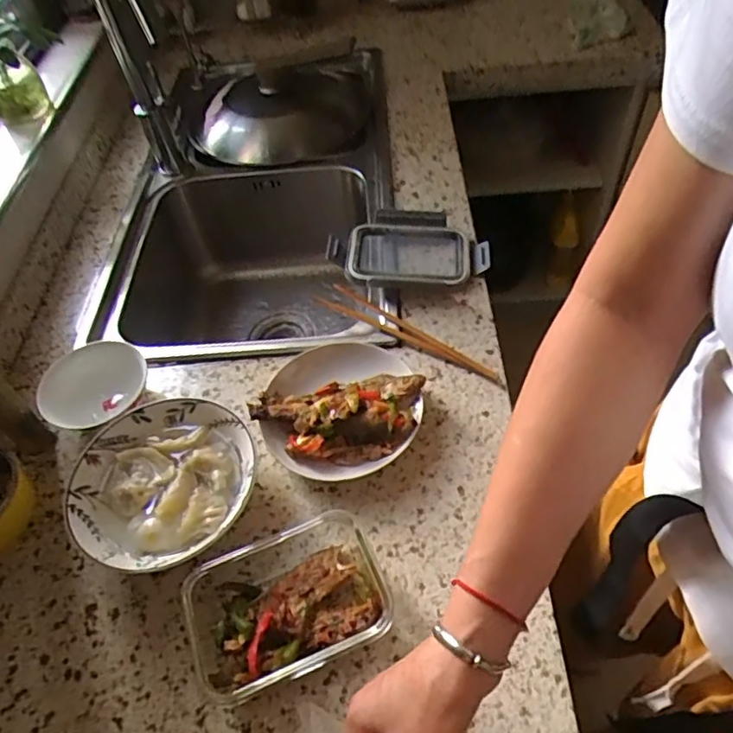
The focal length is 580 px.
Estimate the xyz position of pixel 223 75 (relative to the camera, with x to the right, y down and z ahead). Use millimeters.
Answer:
(-267, -543, 1083)

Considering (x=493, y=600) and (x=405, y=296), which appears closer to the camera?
(x=493, y=600)

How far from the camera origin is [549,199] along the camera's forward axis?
143.6 centimetres

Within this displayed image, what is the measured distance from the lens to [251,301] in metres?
1.044

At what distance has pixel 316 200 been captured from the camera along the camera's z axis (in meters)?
0.969

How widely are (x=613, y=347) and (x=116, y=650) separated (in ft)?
1.529

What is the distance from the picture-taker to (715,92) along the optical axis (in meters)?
0.240

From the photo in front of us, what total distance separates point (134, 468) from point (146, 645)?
0.517ft

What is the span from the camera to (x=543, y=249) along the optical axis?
5.055 ft

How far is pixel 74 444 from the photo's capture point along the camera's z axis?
620 mm

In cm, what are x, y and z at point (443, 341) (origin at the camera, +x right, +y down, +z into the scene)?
(8.9, -2.9, 67.1)

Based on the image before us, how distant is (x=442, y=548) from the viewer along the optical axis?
527 mm

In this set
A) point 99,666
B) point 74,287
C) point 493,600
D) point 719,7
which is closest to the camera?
point 719,7

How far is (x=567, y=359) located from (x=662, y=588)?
21.0 centimetres

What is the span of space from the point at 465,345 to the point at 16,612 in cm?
51.4

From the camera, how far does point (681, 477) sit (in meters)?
0.394

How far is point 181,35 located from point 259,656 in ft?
3.574

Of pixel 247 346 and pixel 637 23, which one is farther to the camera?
pixel 637 23

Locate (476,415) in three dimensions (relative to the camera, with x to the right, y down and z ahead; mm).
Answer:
(115, 51, 603)

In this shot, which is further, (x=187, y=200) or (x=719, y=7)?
(x=187, y=200)

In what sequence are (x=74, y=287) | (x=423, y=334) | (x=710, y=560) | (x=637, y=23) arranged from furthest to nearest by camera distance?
(x=637, y=23) → (x=74, y=287) → (x=423, y=334) → (x=710, y=560)

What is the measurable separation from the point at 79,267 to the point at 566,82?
0.912 m

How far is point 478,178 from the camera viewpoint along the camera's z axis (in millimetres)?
1357
